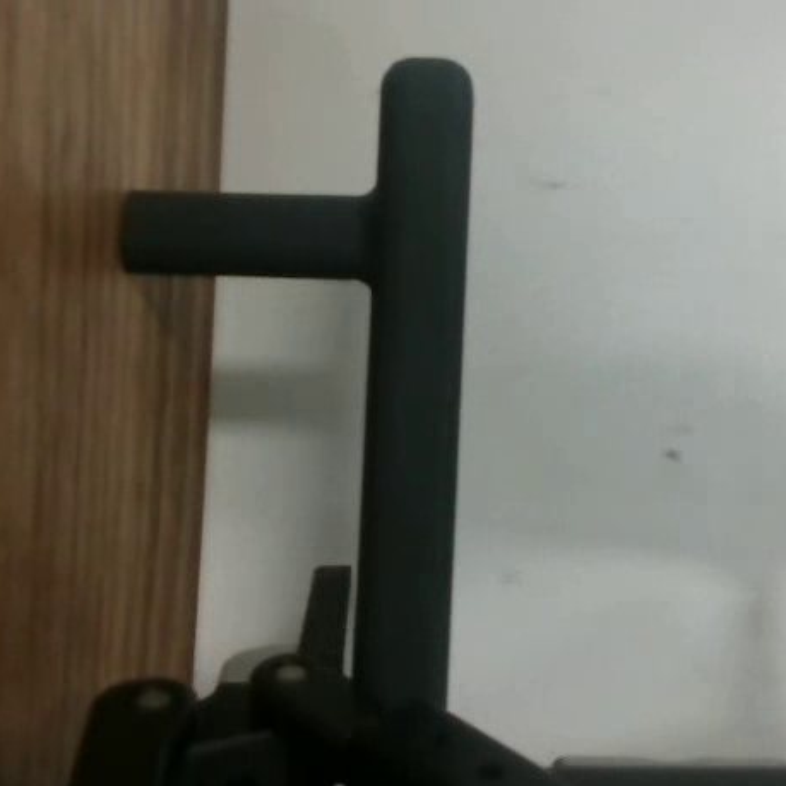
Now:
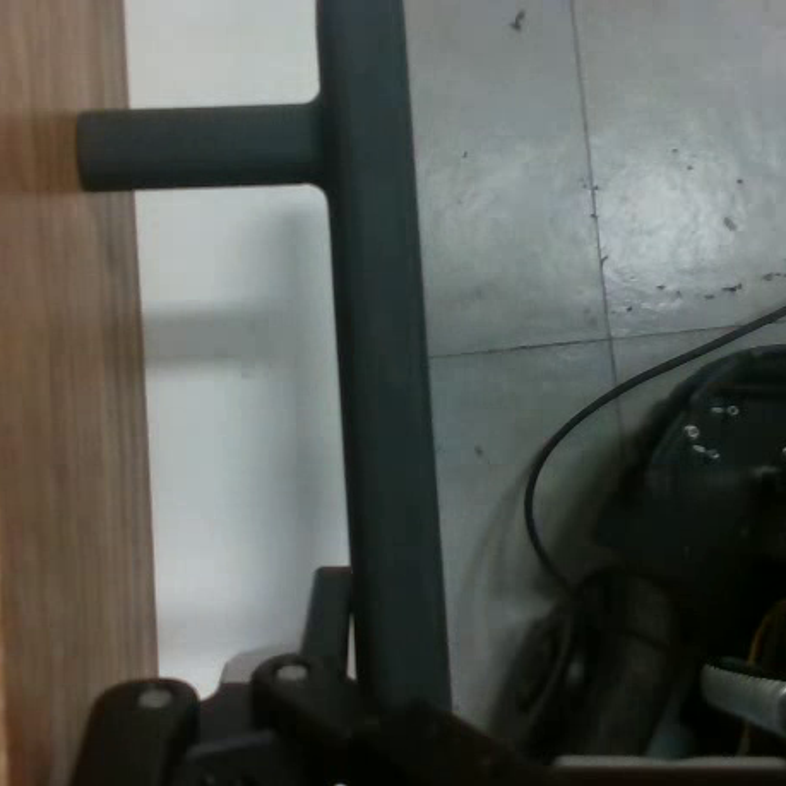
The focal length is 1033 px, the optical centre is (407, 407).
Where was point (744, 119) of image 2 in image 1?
out of view
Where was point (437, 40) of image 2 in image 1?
out of view
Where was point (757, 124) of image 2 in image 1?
out of view
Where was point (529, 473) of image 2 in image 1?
out of view
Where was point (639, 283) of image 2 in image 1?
out of view
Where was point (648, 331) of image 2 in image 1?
out of view
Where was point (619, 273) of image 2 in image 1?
out of view
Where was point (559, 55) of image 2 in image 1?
out of view
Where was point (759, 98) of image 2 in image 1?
out of view
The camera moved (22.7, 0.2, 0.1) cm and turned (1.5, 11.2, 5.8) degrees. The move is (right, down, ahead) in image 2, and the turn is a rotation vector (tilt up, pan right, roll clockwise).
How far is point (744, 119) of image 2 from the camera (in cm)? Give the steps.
Match in image 1: out of view, so can't triangulate
Depth ≈ 77.1 cm
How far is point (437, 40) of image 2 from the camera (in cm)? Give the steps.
Match in image 1: out of view, so can't triangulate
Depth ≈ 75.5 cm
